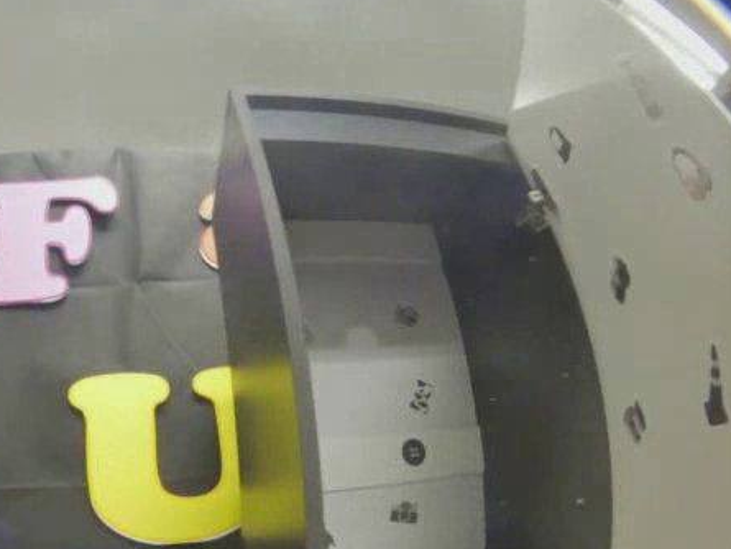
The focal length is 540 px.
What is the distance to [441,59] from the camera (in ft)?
8.584

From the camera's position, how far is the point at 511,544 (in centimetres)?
68.8

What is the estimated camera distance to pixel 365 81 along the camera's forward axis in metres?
2.735

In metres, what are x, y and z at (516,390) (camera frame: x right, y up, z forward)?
(0.236, -0.170, 0.755)

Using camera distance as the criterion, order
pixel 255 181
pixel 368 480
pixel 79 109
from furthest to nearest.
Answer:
pixel 79 109 → pixel 368 480 → pixel 255 181

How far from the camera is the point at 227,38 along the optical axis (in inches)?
89.51

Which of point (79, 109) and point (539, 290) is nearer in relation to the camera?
point (539, 290)

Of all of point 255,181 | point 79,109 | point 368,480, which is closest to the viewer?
point 255,181

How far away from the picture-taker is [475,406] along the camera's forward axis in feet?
2.766

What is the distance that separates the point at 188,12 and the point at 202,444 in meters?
2.146

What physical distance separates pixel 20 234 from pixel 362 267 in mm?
671

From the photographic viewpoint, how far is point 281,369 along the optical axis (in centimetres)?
47.2

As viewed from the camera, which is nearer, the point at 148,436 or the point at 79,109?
the point at 148,436

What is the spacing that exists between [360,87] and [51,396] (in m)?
2.543

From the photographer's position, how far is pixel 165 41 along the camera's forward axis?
2.184 m

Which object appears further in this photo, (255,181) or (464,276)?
(464,276)

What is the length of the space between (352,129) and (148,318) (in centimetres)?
53.8

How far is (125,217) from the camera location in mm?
1023

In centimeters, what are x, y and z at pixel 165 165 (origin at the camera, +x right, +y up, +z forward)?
(-44.2, 30.5, 116.7)

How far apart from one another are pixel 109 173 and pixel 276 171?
58.6cm

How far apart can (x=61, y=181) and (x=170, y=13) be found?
4.978 ft

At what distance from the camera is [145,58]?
2.252 m

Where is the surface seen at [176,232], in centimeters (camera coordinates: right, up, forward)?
(-38.3, 10.4, 104.7)
